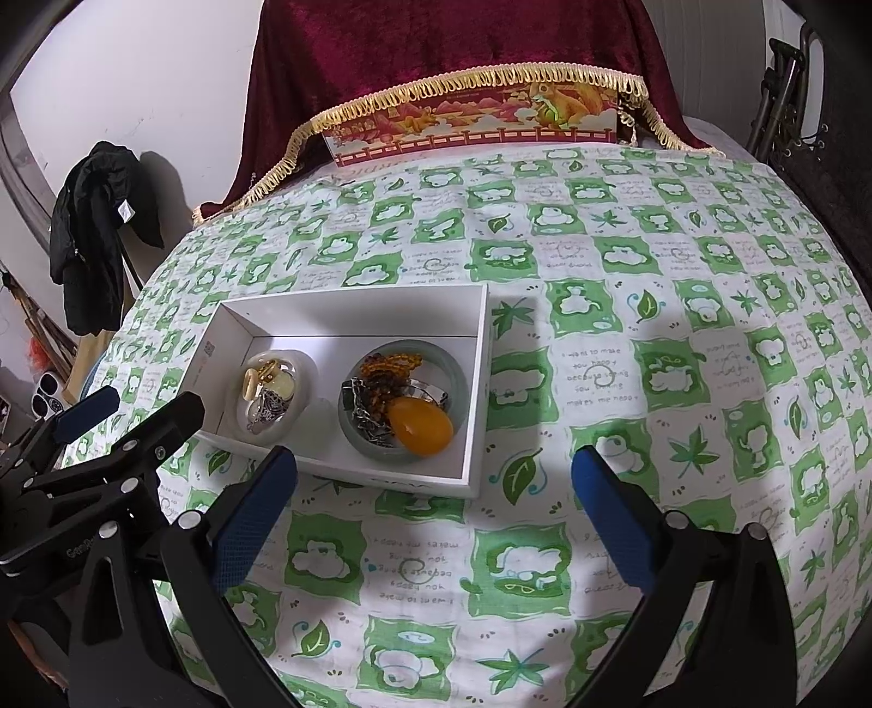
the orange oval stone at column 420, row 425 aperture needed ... 3.3 cm
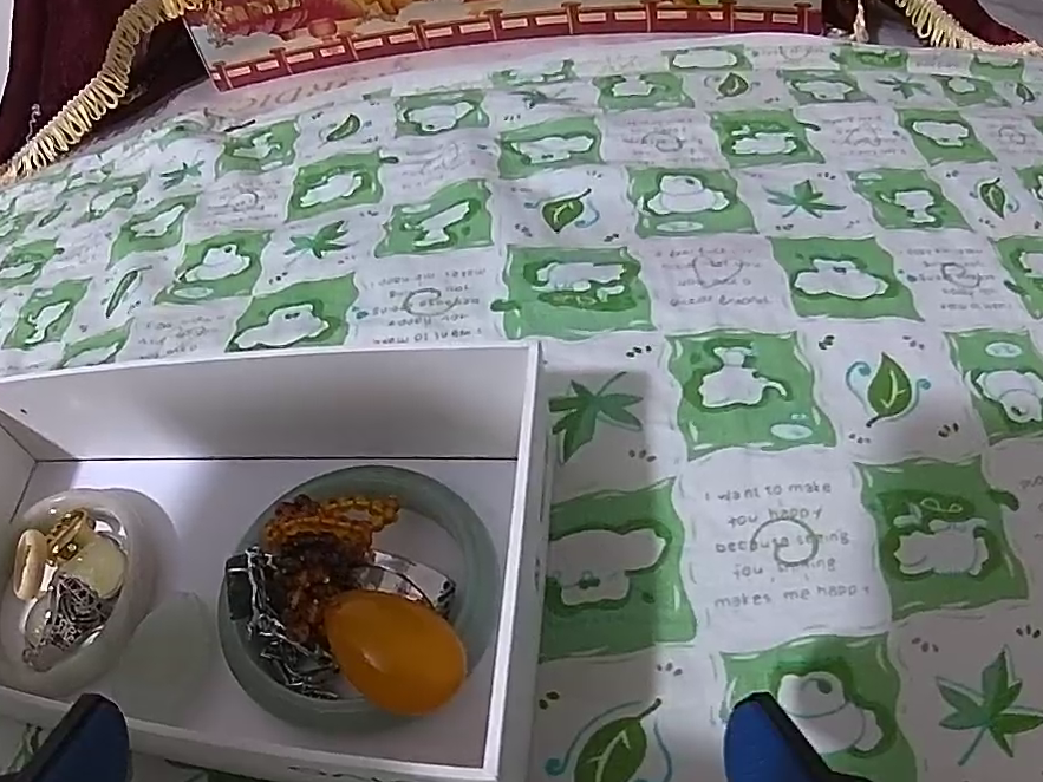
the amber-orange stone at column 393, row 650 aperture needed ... 3.4 cm
